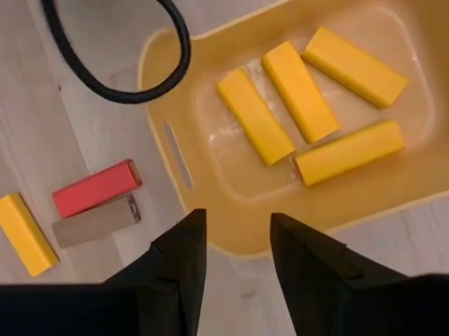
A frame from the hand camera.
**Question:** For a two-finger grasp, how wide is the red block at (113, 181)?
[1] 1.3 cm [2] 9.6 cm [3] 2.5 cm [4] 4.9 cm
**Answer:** [3]

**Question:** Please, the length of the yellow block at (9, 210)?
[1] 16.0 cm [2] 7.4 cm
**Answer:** [2]

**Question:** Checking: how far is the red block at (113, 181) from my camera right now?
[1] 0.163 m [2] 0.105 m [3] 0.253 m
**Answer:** [3]

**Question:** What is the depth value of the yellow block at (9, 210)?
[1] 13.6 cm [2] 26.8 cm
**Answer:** [2]

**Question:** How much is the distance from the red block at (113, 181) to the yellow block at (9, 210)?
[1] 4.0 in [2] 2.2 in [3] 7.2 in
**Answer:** [1]

